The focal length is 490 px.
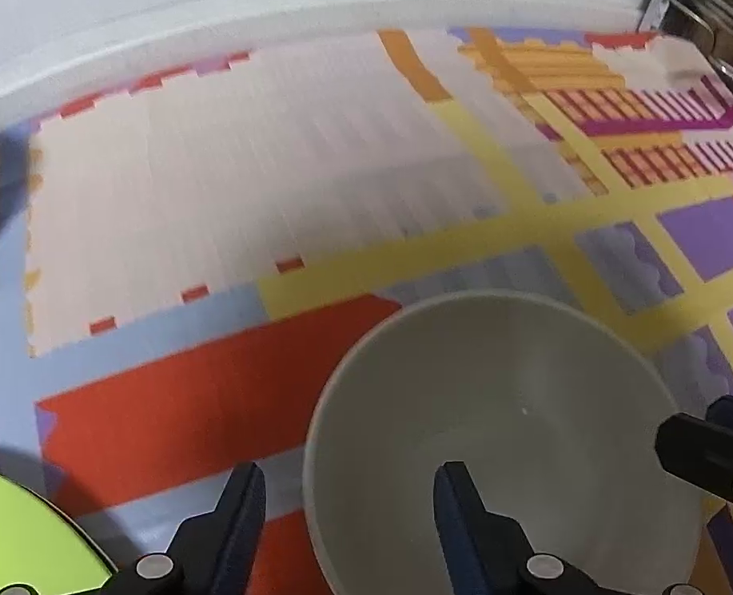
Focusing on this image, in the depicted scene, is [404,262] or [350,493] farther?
[404,262]

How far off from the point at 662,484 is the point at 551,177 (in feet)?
0.698

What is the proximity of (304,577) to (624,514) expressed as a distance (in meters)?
0.117

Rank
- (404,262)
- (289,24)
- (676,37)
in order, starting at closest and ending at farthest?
(404,262) < (289,24) < (676,37)

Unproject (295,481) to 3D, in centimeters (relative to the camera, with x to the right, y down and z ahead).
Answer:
(-2.7, 7.0, 17.8)

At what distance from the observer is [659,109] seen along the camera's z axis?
37.9 cm

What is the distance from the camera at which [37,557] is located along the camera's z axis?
0.424 ft

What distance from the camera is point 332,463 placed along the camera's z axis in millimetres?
129

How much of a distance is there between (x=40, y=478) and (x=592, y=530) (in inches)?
8.69

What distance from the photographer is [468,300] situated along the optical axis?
0.515 feet

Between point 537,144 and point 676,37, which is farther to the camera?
point 676,37

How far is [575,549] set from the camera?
0.146m

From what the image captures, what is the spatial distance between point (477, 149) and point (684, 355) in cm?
17.6

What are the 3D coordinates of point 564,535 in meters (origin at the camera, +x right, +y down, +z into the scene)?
(0.072, 0.083, 0.151)

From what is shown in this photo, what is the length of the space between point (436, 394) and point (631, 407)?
6.9cm

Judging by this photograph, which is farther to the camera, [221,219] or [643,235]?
[643,235]

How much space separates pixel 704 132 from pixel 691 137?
0.036m

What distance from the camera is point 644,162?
32.3 centimetres

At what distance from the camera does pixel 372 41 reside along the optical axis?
34.9 cm

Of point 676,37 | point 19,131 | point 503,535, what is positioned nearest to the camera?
point 503,535

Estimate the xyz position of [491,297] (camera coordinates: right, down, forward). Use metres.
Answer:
(0.041, 0.000, 0.158)

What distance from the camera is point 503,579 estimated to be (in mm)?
70

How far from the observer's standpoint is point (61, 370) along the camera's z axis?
0.193 meters
